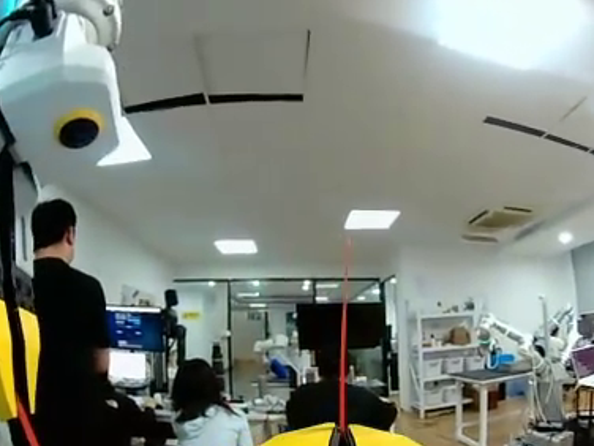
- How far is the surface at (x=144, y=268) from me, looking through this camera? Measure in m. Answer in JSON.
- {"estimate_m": 4.667}
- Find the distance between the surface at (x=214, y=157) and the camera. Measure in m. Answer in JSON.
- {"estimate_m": 2.655}
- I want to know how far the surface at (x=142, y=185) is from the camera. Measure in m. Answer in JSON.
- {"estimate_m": 3.020}
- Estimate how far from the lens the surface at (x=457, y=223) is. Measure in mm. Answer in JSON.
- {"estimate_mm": 3898}
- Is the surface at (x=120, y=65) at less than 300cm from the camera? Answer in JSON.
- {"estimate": true}
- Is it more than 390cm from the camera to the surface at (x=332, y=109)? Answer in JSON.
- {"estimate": false}
